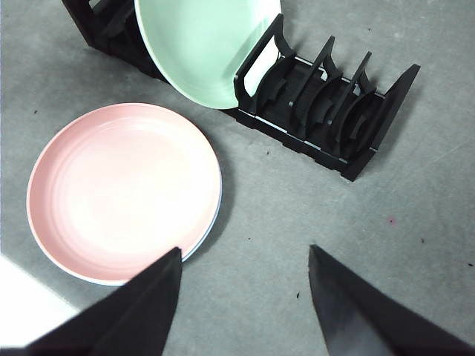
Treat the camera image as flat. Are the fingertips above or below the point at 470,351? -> above
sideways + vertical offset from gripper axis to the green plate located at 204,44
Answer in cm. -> 4.5 centimeters to the left; 7.4 centimeters up
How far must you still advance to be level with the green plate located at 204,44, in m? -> 0.311 meters
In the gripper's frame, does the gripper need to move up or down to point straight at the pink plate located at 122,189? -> down
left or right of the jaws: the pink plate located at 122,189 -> left
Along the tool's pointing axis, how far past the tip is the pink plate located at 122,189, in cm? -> 24.9 centimeters
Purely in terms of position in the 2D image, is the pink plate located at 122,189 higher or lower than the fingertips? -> higher
